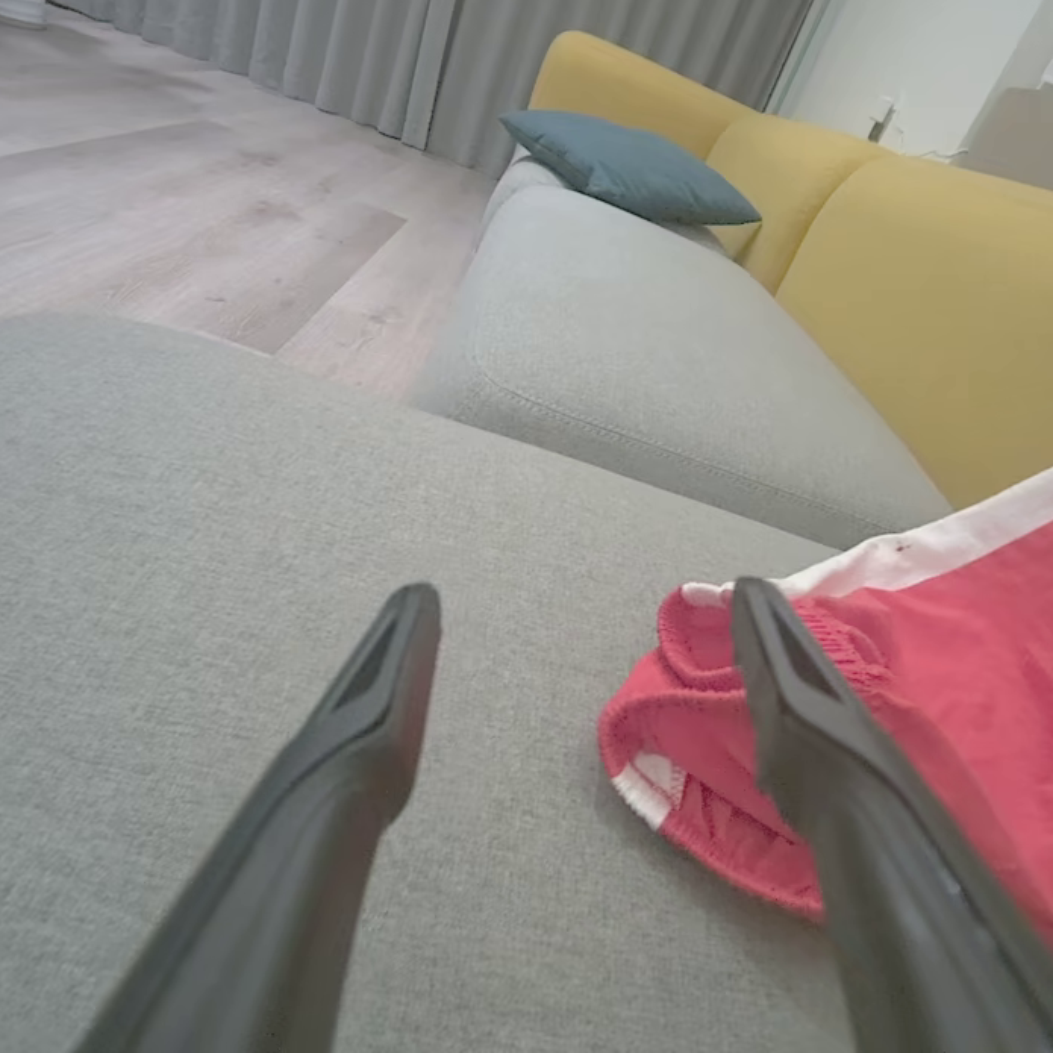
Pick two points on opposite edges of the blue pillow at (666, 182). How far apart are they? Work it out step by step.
True size ≈ 65.9 cm
Opposite edges: (501, 116), (759, 219)
Apparent size = √((759 − 501)² + (219 − 116)²) = 278 px
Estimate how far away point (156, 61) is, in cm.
283.3
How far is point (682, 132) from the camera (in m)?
2.55
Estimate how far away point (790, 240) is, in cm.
161.0
